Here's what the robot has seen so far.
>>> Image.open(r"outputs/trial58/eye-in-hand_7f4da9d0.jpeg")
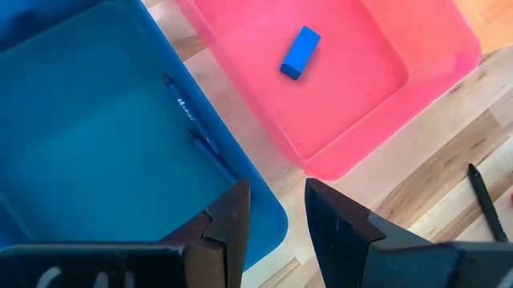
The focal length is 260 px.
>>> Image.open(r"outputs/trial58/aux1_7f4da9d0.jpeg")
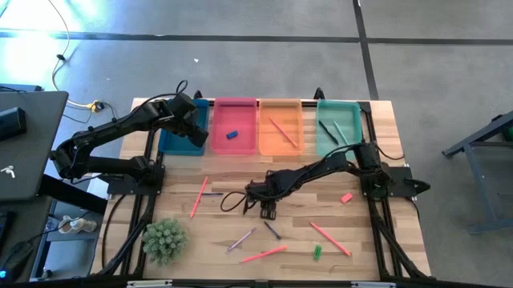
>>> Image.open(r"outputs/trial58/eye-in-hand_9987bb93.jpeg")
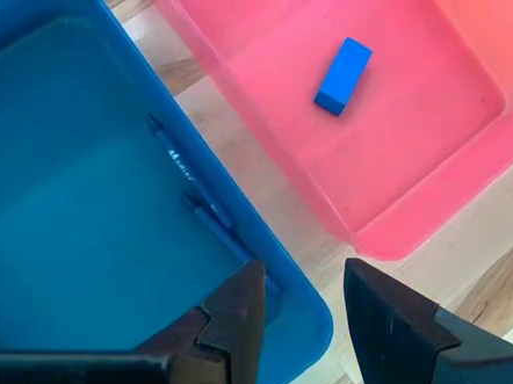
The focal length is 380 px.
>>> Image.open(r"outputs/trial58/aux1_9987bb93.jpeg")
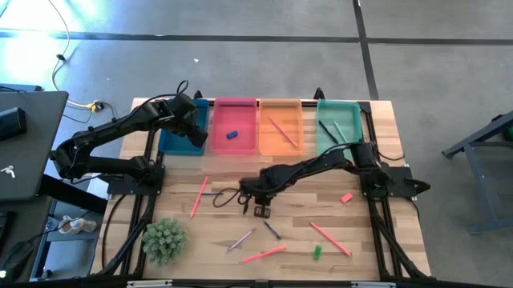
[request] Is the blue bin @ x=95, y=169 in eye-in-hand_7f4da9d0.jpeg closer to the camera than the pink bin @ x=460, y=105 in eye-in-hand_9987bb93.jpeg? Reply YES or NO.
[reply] YES
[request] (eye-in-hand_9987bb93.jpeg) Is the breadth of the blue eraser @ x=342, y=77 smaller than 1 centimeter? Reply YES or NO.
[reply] NO
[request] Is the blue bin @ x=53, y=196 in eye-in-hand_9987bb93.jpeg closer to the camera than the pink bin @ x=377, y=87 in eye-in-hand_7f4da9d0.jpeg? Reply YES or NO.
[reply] YES
